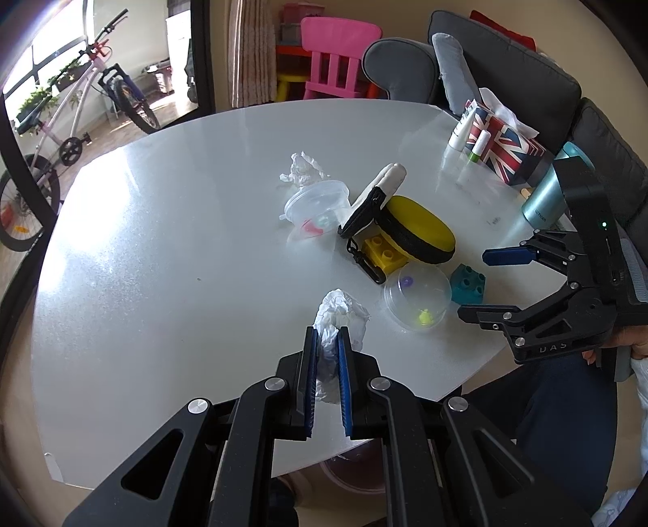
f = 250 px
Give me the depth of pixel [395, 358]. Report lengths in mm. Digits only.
181
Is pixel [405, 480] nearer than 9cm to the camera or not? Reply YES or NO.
YES
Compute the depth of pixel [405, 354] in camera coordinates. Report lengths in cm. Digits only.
18.3
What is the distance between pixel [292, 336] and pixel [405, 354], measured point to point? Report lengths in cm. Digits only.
9.0
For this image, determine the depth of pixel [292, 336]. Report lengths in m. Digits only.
0.182
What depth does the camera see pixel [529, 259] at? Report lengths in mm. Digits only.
178
